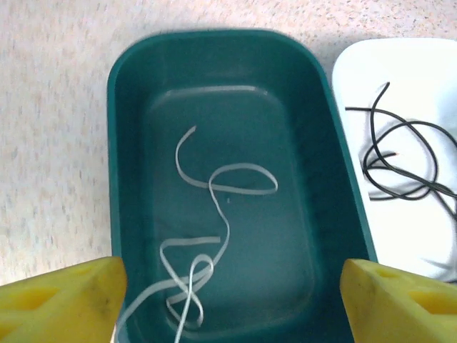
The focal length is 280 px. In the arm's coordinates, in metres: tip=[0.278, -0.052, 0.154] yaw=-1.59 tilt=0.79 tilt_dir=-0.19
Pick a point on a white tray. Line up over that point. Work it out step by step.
White tray: at (413, 232)
Where the gripper would land: (203, 264)
Error right in the image ≈ 0.193 m
Error up in the image ≈ 0.029 m
Image right, in the arm's axes = (cos(yaw), sin(yaw)) = (cos(-1.59), sin(-1.59)) = (-0.019, -1.000)
Image up, in the arm's axes = (-sin(yaw), cos(yaw)) = (1.000, -0.019)
Move = error right × image right + error up × image up = 0.193 × (-0.019, -1.000) + 0.029 × (1.000, -0.019) = (0.025, -0.194) m
Goal = tip + move = (0.278, -0.052) + (0.025, -0.194) = (0.303, -0.246) m
Length of the move = √(0.025² + (-0.194)²) = 0.196 m
Lined up before moving (within 0.02 m)? 0.196 ≥ 0.02, so no
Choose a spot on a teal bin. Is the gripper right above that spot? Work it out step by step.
Teal bin: at (254, 92)
Where the gripper would land: (203, 264)
Error right in the image ≈ 0.043 m
Error up in the image ≈ 0.160 m
Image right, in the arm's axes = (cos(yaw), sin(yaw)) = (cos(-1.59), sin(-1.59)) = (-0.019, -1.000)
Image up, in the arm's axes = (-sin(yaw), cos(yaw)) = (1.000, -0.019)
Move = error right × image right + error up × image up = 0.043 × (-0.019, -1.000) + 0.160 × (1.000, -0.019) = (0.159, -0.046) m
Goal = tip + move = (0.278, -0.052) + (0.159, -0.046) = (0.437, -0.098) m
Length of the move = √(0.159² + (-0.046)²) = 0.166 m
Lined up (within 0.02 m)? 0.166 ≥ 0.02, so no
